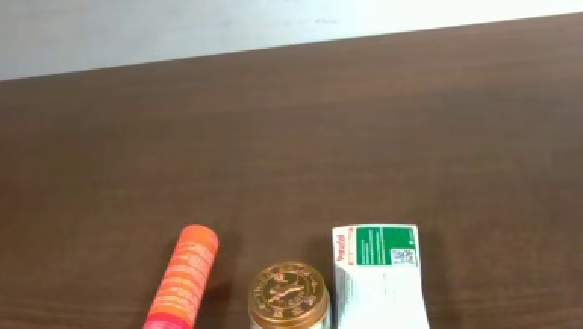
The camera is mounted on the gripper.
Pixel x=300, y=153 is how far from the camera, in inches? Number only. 16.7
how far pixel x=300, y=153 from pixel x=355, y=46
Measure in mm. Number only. 218
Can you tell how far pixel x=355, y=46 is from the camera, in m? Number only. 0.588
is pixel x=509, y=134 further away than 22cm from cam Yes.
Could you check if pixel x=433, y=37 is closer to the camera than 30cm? No.
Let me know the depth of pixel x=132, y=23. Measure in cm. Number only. 61.8
